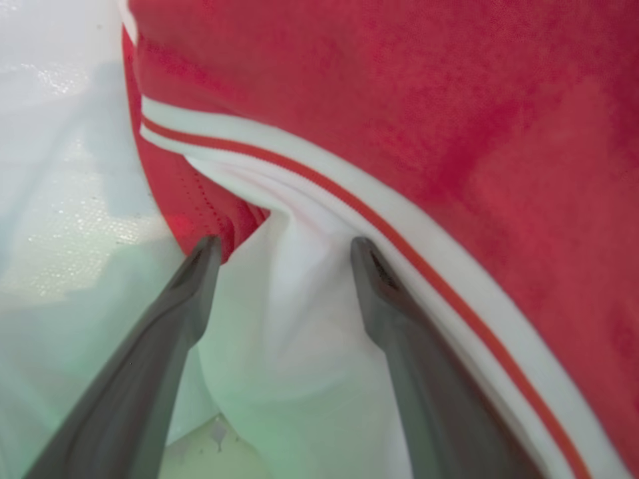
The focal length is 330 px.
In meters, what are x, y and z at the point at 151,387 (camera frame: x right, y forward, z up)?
(-0.033, 0.060, -0.029)

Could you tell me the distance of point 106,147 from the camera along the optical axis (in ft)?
0.347

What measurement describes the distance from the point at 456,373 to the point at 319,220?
0.169 feet

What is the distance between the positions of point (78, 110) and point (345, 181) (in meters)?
0.096

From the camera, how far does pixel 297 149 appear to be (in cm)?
9.0

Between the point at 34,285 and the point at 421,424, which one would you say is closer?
the point at 421,424

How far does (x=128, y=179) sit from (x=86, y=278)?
1.47 inches

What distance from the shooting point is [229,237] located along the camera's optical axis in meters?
0.109

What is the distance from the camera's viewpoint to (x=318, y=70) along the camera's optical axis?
83mm

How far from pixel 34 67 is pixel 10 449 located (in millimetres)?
123

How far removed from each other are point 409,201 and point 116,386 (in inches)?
3.17

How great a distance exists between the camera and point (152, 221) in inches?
4.41

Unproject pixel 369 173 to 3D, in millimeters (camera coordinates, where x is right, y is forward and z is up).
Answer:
(13, 90, 18)

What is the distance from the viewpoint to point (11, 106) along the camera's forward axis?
0.306 feet

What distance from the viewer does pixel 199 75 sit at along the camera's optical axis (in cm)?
8.1

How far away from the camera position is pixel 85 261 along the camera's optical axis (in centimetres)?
10.1

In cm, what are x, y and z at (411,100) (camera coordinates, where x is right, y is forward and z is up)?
(2.4, 8.5, 3.6)

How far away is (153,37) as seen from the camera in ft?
0.255

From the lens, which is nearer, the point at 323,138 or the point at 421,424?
the point at 421,424

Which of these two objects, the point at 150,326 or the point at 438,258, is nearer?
the point at 150,326

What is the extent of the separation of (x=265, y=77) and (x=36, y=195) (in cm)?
8.7
